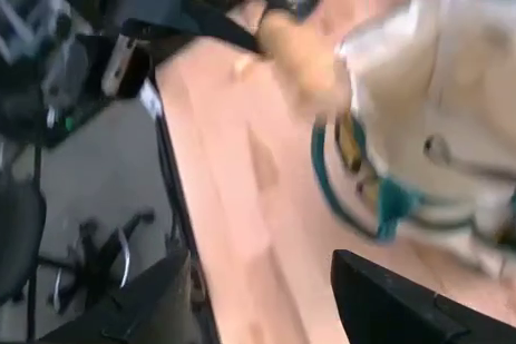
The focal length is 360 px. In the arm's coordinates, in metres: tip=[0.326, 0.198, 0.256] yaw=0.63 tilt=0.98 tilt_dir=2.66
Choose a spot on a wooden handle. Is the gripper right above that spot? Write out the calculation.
Wooden handle: pixel (291, 42)
Spot straight below the gripper: (417, 343)
Error right in the picture ≈ 0.009 m (measured in the arm's xy plane; from this camera angle, the point appears left of the landing spot)
Error up in the picture ≈ 0.110 m
Picture right, in the arm's axes = (cos(yaw), sin(yaw)) = (cos(0.63), sin(0.63)) = (0.808, 0.589)
Picture up, in the arm's axes = (-sin(yaw), cos(yaw)) = (-0.589, 0.808)
Move = error right × picture right + error up × picture up = 0.009 × (0.808, 0.589) + 0.110 × (-0.589, 0.808) = (-0.058, 0.094) m
Goal = tip + move = (0.326, 0.198) + (-0.058, 0.094) = (0.268, 0.292) m
Distance to move = √((-0.058)² + 0.094²) = 0.110 m
Lined up (within 0.02 m)? 0.110 ≥ 0.02, so no
